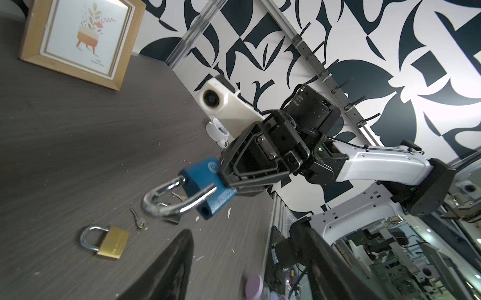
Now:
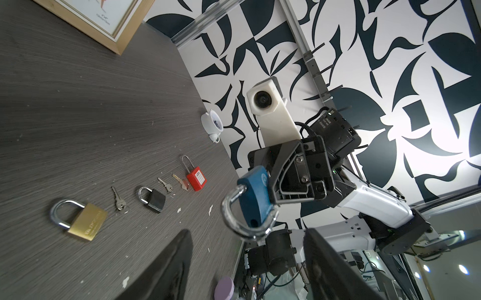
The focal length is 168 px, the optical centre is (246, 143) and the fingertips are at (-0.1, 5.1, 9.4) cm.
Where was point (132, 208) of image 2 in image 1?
[151, 224]
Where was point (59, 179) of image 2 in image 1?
[84, 210]
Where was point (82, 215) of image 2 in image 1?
[107, 237]
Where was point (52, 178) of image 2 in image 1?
[78, 210]
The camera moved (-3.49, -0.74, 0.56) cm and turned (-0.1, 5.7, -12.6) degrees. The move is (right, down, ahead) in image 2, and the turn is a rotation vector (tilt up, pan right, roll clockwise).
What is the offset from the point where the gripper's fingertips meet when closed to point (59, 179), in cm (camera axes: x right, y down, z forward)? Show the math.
Match in image 1: (84, 210)
Lens distortion: small
With the camera's turn undone = (84, 210) rotated by (0.1, -5.7, 12.6) degrees = (36, 174)
Shift in x = 36 - 59 = -23 px
Pixels from centre = 36 - 246 = -210 px
Depth = (focal length * move right - pixels from centre * move ahead) / shift = (168 * (-3.49) - (-210) * 0.56) / (-23) = (-586.32 - (-117.6)) / (-23) = -468.72 / (-23) = 20.4 cm
Right of the camera ~ -22.7 cm
Down from the camera ~ 4.1 cm
From the fingertips = (right, down, depth) - fingertips = (-22.7, 4.1, 20.4) - (-0.1, 5.1, 9.4) = (-22.6, -1.0, 11.0) cm
Between the fingers? no
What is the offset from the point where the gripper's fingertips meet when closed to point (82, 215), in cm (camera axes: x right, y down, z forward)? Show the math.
Match in image 1: (107, 237)
Lens distortion: small
With the camera's turn undone = (107, 237) rotated by (0.1, -5.7, 12.6) degrees = (57, 208)
Shift in x = 57 - 82 = -25 px
Pixels from centre = 57 - 246 = -189 px
Depth = (focal length * move right - pixels from centre * move ahead) / shift = (168 * (-3.49) - (-189) * 0.56) / (-25) = (-586.32 - (-105.84)) / (-25) = -480.48 / (-25) = 19.2 cm
Right of the camera ~ -18.8 cm
Down from the camera ~ 7.7 cm
From the fingertips = (right, down, depth) - fingertips = (-18.8, 7.7, 19.2) - (-0.1, 5.1, 9.4) = (-18.7, 2.6, 9.8) cm
Between the fingers? no
